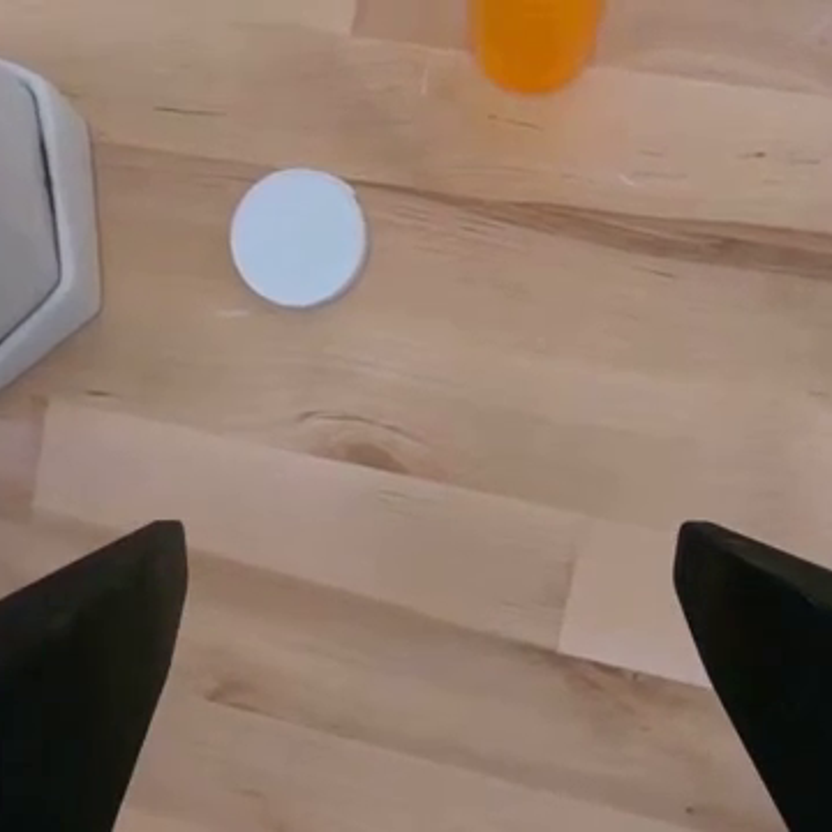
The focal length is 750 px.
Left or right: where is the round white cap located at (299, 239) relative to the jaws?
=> Left, I think.
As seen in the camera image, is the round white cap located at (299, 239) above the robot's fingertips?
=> Yes.
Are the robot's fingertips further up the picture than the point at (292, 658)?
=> Yes.
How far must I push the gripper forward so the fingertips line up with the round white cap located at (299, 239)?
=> It's 15.8 centimeters.
